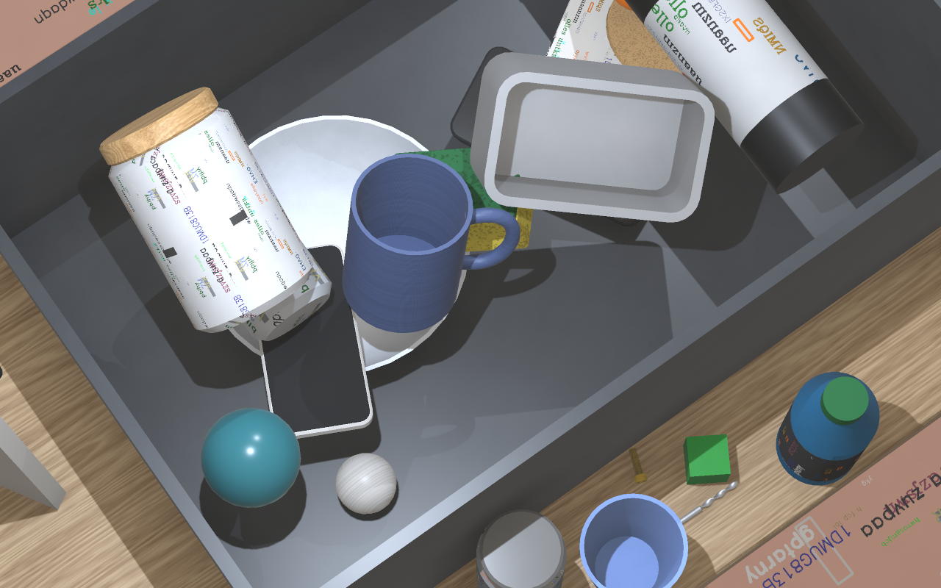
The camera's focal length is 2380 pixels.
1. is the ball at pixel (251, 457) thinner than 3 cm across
No.
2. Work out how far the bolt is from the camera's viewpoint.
169 cm.
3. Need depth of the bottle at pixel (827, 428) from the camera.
158 cm.
